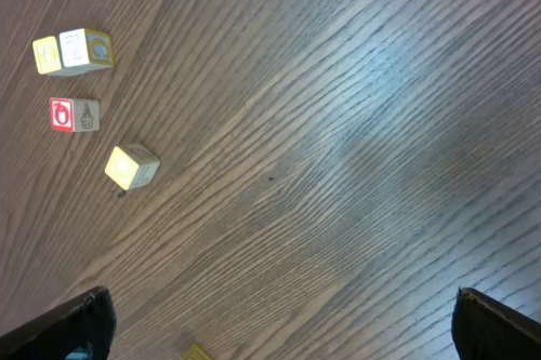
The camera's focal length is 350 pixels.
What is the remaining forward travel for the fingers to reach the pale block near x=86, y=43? around 25.2 cm
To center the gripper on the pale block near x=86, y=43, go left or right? left
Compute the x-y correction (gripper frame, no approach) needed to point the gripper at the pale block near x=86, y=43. 17.2 cm left and 5.2 cm up
